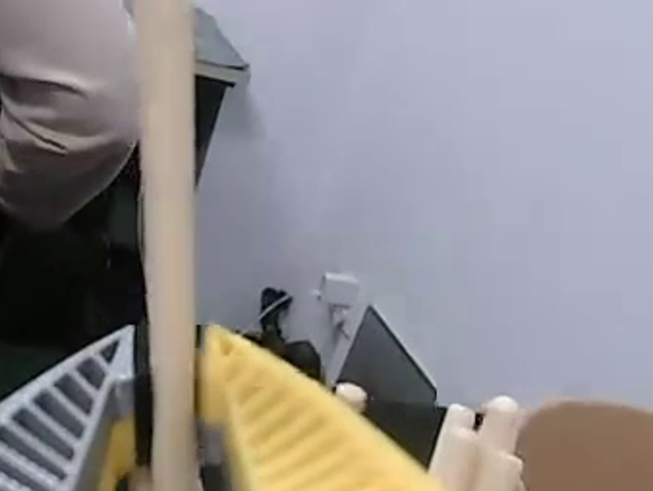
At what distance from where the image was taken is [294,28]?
1406 mm

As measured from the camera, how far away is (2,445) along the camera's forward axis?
9.4cm

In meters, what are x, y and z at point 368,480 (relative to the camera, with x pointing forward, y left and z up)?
(0.096, -0.004, -0.025)

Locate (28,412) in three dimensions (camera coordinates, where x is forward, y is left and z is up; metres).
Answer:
(0.099, 0.034, -0.019)

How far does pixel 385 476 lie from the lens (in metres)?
0.096

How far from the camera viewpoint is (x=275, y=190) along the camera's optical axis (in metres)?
1.521

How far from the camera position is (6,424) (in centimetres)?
9.6

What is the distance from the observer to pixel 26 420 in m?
0.098

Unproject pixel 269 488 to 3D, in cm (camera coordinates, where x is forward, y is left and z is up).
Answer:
(9.6, 0.6, -2.6)

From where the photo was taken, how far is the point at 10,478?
0.090 meters

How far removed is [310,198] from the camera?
1519 mm

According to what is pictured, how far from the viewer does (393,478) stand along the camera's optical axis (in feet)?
0.315
